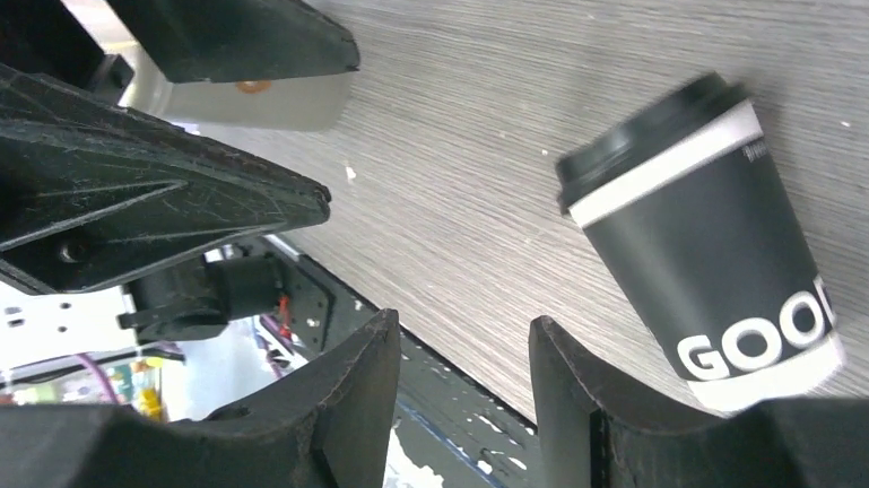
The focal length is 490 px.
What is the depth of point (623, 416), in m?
0.071
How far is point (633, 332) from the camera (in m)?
0.279
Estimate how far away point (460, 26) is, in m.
0.328
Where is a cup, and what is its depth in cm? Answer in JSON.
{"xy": [674, 197], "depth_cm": 17.4}
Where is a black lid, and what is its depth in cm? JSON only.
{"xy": [700, 101], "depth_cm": 17.3}
